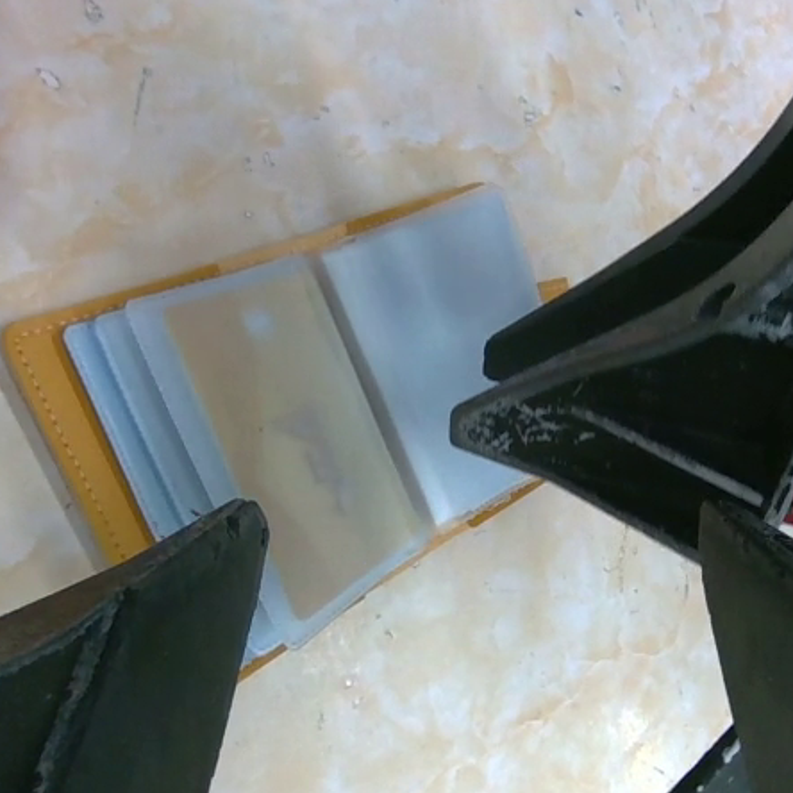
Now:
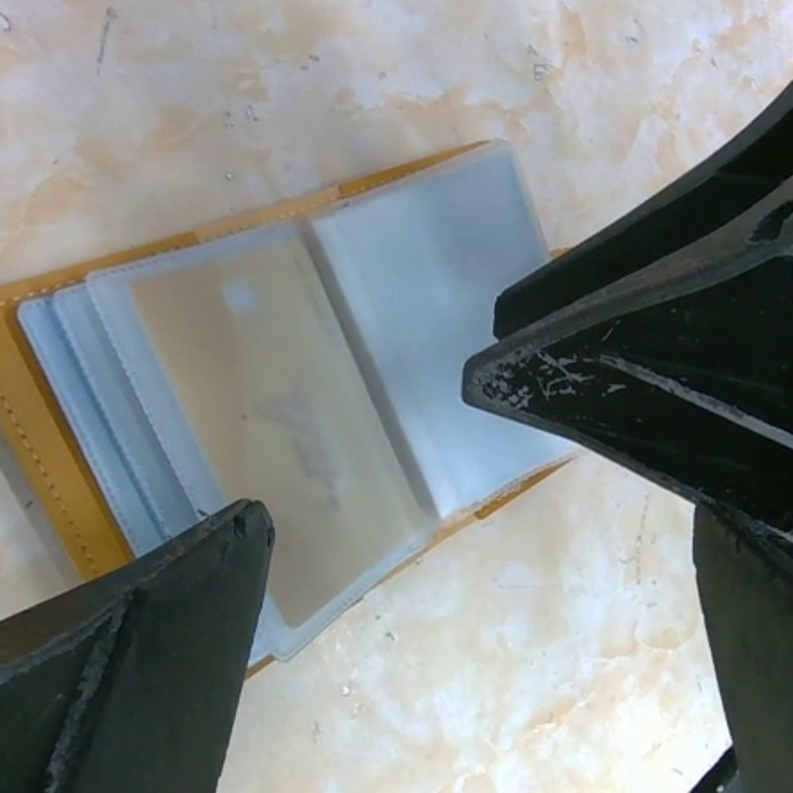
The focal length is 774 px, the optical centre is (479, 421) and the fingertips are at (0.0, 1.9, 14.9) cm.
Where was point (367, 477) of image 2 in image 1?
[369, 487]
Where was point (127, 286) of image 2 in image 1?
[160, 313]
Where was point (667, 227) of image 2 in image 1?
[634, 288]
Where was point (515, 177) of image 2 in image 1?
[506, 217]
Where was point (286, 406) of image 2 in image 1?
[298, 421]
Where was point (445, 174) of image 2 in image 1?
[442, 213]
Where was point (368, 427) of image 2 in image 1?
[371, 442]
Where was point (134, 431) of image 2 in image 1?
[164, 441]
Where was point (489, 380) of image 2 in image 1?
[474, 427]
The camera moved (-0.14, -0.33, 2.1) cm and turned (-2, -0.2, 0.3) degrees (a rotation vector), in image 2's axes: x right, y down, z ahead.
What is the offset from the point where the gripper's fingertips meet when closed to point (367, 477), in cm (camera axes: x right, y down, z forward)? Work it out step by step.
Same point in image 1: (369, 487)
Lens distortion: small
Without the rotation = (369, 487) rotated by (2, 0.2, -0.3) degrees = (372, 460)
Disparity in y = 460 - 477 = -17 px
Pixels from centre = 460 - 421 = 39 px
Depth = (focal length * move down - pixels from centre * move ahead) / disparity = (774 * (-0.33) - 39 * 2.1) / (-17) = (-255.42 - 81.9) / (-17) = -337.32 / (-17) = 19.8 cm
Right of the camera = (x - centre x) * depth / focal length = (367 - 479) * 19.8 / 774 = -2.9 cm
Down from the camera = (y - centre y) * depth / focal length = (477 - 421) * 19.8 / 774 = 1.4 cm
Offset = (right, down, depth) - fingertips = (-2.9, 1.4, 19.8) - (0.0, 1.9, 14.9) = (-2.9, -0.5, 4.9) cm
If I closed now, would that point be between the fingertips? no
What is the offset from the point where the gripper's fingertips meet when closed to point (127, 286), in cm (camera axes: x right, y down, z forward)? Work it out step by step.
Same point in image 1: (160, 313)
Lens distortion: small
Without the rotation = (160, 313) rotated by (2, 0.2, -0.3) degrees = (161, 287)
Disparity in x = 161 - 127 = 34 px
Pixels from centre = 161 - 479 = -318 px
Depth = (focal length * move right - pixels from centre * move ahead) / disparity = (774 * (-0.14) - (-318) * 2.1) / 34 = (-108.36 - (-667.8)) / 34 = 559.44 / 34 = 16.5 cm
Right of the camera = (x - centre x) * depth / focal length = (127 - 479) * 16.5 / 774 = -7.5 cm
Down from the camera = (y - centre y) * depth / focal length = (286 - 421) * 16.5 / 774 = -2.9 cm
Offset = (right, down, depth) - fingertips = (-7.5, -2.9, 16.5) - (0.0, 1.9, 14.9) = (-7.5, -4.8, 1.6) cm
If I closed now, would that point be between the fingertips? no
